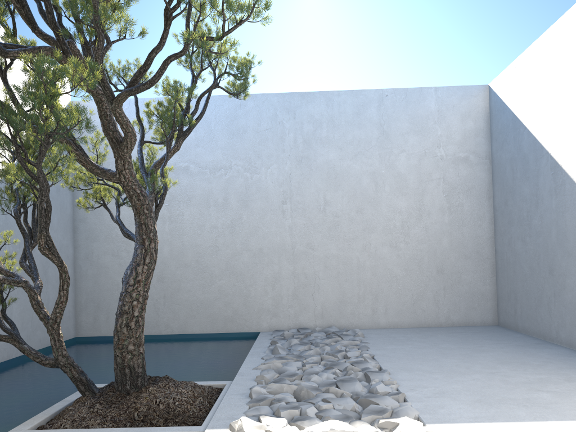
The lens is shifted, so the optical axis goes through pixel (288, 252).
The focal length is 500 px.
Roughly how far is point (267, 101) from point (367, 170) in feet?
4.61

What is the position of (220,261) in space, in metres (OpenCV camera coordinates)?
(-0.78, 0.11, 5.74)

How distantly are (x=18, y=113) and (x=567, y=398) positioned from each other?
310cm

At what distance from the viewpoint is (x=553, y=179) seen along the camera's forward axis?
4.32 m

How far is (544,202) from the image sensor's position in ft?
14.7

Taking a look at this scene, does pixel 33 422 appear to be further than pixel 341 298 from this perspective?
No

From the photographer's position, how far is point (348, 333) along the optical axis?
5.15 metres

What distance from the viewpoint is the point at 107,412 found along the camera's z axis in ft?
8.51

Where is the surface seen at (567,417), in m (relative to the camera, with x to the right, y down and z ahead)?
(1.36, 0.80, 2.42)

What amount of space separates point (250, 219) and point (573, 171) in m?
3.25

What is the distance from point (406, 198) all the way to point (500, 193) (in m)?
1.00

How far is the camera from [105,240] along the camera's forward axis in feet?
19.0

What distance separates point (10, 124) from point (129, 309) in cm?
107

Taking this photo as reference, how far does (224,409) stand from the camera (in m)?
2.71

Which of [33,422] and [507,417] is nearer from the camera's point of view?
[507,417]

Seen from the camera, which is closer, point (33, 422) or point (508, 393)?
point (33, 422)

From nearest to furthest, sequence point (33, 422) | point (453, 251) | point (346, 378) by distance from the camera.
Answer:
point (33, 422), point (346, 378), point (453, 251)

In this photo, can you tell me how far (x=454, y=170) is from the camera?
5.69m

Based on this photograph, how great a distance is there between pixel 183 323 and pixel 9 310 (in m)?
1.83

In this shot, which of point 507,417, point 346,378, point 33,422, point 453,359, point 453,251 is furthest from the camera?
point 453,251

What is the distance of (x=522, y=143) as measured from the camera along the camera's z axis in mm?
4901

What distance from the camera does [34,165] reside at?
2355 millimetres

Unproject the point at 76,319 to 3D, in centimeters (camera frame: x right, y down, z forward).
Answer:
(-245, 78, 577)
